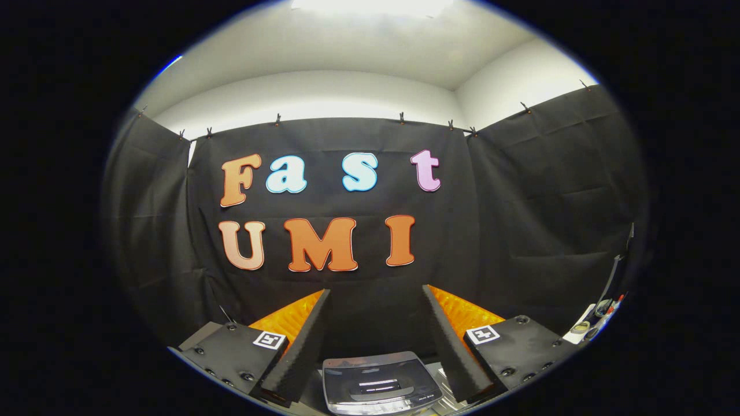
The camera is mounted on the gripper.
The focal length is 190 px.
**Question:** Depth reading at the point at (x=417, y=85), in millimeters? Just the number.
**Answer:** 1412

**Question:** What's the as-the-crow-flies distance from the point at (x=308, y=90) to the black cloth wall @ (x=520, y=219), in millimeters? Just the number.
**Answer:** 1916

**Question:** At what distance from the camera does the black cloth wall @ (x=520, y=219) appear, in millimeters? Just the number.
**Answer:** 872

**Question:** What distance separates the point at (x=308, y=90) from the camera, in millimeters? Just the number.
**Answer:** 1195

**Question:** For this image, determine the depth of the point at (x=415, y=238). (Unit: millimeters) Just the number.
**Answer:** 1024

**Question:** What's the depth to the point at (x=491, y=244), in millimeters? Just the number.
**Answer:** 1019

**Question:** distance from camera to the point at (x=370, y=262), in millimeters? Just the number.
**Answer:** 982

